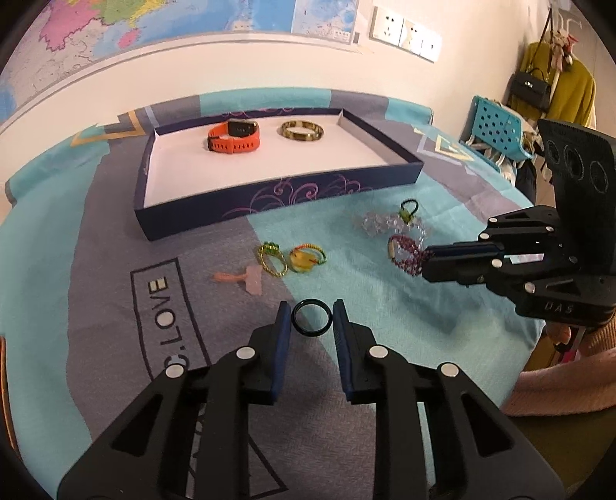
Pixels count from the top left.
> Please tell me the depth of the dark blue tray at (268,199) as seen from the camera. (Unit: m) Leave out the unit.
0.186
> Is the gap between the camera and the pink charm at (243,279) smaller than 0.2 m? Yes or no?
yes
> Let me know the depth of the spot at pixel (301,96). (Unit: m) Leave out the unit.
0.379
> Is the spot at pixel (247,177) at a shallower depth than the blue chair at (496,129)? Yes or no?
yes
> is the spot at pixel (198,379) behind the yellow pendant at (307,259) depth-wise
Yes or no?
no
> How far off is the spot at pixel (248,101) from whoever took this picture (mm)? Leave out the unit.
340
